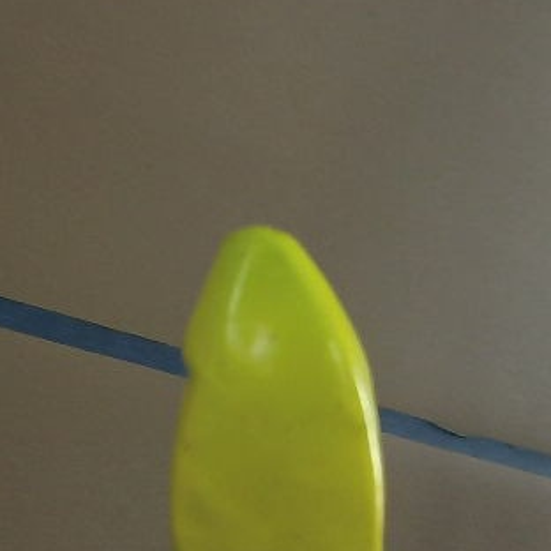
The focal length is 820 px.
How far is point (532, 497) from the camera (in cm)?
34.5
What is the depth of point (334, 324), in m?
0.134
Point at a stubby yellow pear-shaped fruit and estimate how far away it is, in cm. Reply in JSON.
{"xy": [276, 463], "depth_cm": 12.7}
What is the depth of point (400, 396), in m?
0.322
